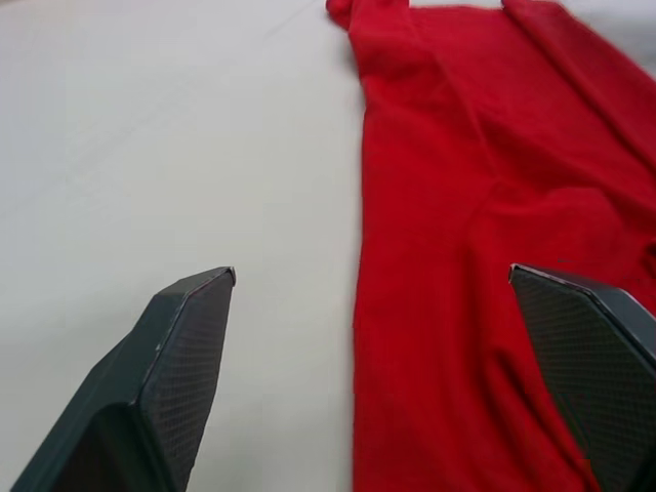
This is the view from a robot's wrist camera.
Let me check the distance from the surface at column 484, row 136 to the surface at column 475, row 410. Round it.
It comes to 7 in.
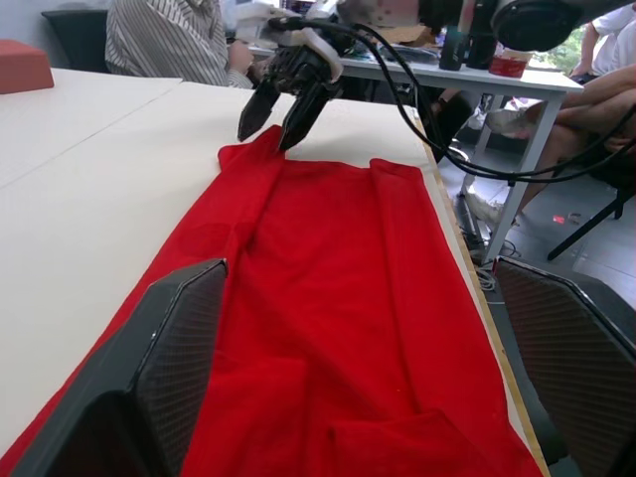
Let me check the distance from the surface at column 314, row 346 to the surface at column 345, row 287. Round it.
It comes to 2 in.
